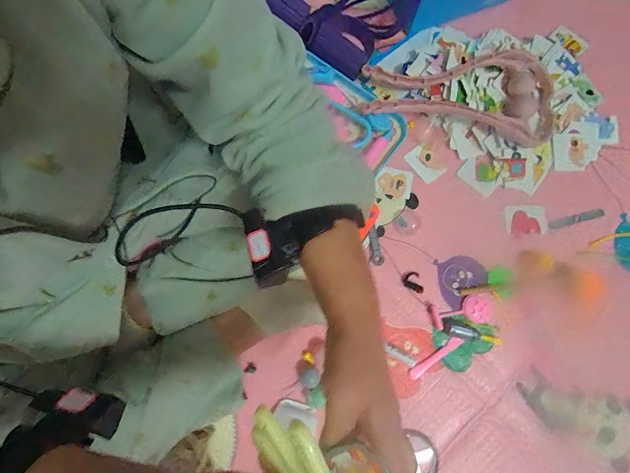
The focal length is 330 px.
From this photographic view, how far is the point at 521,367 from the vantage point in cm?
50.9

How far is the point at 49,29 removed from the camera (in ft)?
0.50

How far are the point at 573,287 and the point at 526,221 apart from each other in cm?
12.6

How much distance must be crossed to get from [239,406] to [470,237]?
45.1 cm

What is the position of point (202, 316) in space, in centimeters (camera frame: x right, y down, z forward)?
(-15.7, 11.2, 45.5)

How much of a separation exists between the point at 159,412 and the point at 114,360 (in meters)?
0.09

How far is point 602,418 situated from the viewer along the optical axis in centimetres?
48.8

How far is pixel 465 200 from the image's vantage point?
56.6 cm

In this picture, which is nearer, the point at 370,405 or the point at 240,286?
the point at 370,405

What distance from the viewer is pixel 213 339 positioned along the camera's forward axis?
45.2 centimetres

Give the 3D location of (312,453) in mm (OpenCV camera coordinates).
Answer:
(-1, 128, 193)

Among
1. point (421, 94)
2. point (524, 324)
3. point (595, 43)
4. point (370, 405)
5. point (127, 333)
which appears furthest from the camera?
point (595, 43)

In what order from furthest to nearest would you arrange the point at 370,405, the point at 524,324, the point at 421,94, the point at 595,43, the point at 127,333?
the point at 595,43
the point at 421,94
the point at 524,324
the point at 127,333
the point at 370,405

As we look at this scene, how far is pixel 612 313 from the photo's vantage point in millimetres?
523

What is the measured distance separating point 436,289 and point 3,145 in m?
0.53

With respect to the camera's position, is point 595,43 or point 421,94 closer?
point 421,94

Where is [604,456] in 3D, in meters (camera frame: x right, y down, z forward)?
(0.424, 0.323, 0.477)

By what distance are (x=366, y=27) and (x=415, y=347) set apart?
0.61 meters

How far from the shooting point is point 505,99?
1.905 ft

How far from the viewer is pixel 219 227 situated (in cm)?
44.3

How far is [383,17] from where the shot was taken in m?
0.64

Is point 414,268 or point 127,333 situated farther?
point 414,268

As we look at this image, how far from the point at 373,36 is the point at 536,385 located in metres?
0.68
